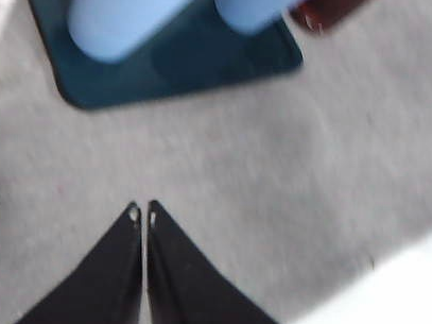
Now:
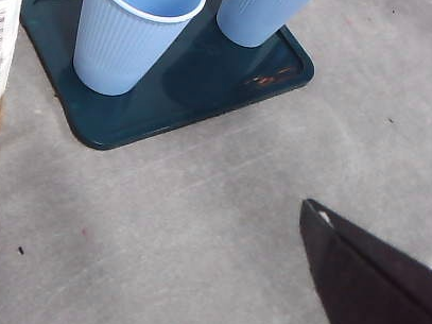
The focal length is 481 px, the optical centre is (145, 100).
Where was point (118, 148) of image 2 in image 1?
[102, 111]
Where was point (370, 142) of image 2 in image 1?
[346, 138]
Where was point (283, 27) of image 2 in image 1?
[279, 16]
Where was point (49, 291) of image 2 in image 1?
[19, 242]
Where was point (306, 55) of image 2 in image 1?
[296, 46]
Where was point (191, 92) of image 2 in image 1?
[180, 67]
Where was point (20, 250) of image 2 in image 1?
out of view
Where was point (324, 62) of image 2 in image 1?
[312, 55]
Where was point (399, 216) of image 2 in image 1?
[364, 211]
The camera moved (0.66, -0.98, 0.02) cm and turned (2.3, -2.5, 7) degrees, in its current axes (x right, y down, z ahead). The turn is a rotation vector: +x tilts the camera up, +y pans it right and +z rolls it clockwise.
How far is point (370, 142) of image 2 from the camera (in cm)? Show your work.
Match in image 1: (346, 138)
Lens distortion: small
Without the rotation = (346, 138) rotated by (-2.3, 2.5, -7) degrees = (376, 132)
Parallax in y = 132 − 142 = -10 px
Pixels from centre = 132 − 100 = 32 px
Depth = (focal length × move down − pixels from centre × move ahead) / parallax = (481 × (-0.98) − 32 × 0.02) / (-10) = (-471.38 − 0.64) / (-10) = -472.02 / (-10) = 47.2 cm
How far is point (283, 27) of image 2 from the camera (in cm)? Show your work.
Match in image 1: (279, 16)
Lens distortion: small
Without the rotation = (279, 16) rotated by (-2.3, 2.5, -7) degrees = (291, 18)
Parallax in y = 18 − 27 = -9 px, too small to triangulate
Depth ≈ 51.0 cm
